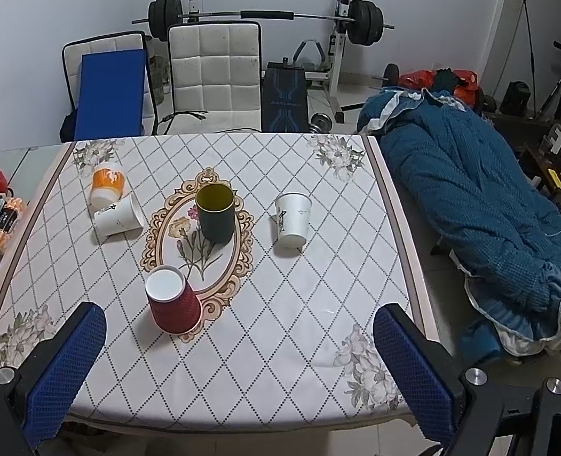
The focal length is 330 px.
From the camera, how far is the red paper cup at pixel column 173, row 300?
about 43.2 centimetres
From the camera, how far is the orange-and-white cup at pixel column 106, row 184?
about 60.3 centimetres
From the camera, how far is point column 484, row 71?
about 238.0 centimetres
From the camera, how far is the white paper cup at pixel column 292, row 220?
about 59.4 centimetres
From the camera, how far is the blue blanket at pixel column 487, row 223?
about 110.2 centimetres
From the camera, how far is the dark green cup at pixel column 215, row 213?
about 53.4 centimetres
